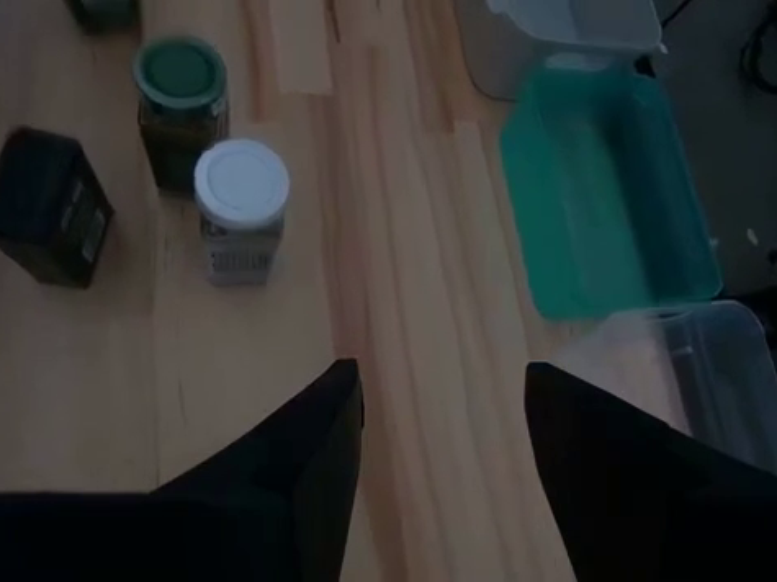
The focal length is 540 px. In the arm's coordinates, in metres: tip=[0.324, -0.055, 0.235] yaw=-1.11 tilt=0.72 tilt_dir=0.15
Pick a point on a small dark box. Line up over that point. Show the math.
Small dark box: at (43, 211)
Where the gripper would land: (316, 438)
Offset right in the image ≈ -0.144 m
Offset up in the image ≈ 0.097 m
Image right, in the arm's axes = (cos(yaw), sin(yaw)) = (cos(-1.11), sin(-1.11)) = (0.445, -0.896)
Image up, in the arm's axes = (-sin(yaw), cos(yaw)) = (0.896, 0.445)
Move = offset right · image right + offset up · image up = -0.144 · (0.445, -0.896) + 0.097 · (0.896, 0.445) = (0.023, 0.172) m
Target = tip + move = (0.324, -0.055) + (0.023, 0.172) = (0.347, 0.117) m
Distance to move = √(0.023² + 0.172²) = 0.174 m
Lined up already (within 0.02 m)? 0.174 ≥ 0.02, so no
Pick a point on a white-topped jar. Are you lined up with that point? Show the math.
White-topped jar: at (239, 172)
Where the gripper would land: (316, 438)
Offset right in the image ≈ -0.055 m
Offset up in the image ≈ 0.118 m
Image right, in the arm's axes = (cos(yaw), sin(yaw)) = (cos(-1.11), sin(-1.11)) = (0.445, -0.896)
Image up, in the arm's axes = (-sin(yaw), cos(yaw)) = (0.896, 0.445)
Move = offset right · image right + offset up · image up = -0.055 · (0.445, -0.896) + 0.118 · (0.896, 0.445) = (0.081, 0.102) m
Target = tip + move = (0.324, -0.055) + (0.081, 0.102) = (0.405, 0.047) m
Distance to move = √(0.081² + 0.102²) = 0.130 m
Lined up (within 0.02 m)? 0.130 ≥ 0.02, so no
